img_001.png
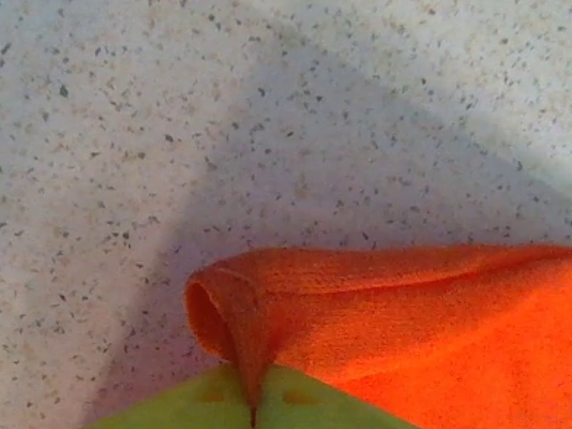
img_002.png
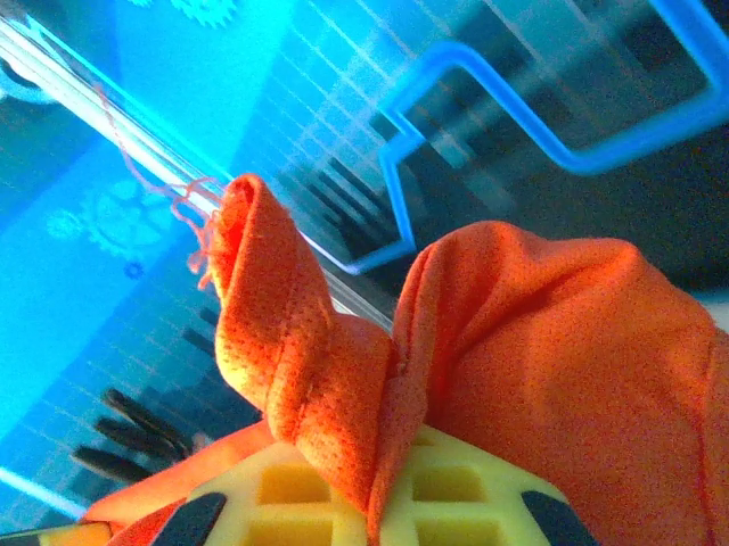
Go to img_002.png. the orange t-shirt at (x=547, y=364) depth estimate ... 10 cm.
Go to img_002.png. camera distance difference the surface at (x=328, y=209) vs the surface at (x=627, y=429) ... 53 cm.
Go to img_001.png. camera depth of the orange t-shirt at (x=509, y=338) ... 25 cm.
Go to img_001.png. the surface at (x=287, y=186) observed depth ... 24 cm.
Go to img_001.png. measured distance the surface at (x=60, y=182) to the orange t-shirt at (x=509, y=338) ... 19 cm.
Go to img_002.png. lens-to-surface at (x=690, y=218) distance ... 33 cm.
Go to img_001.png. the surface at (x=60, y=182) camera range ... 21 cm.
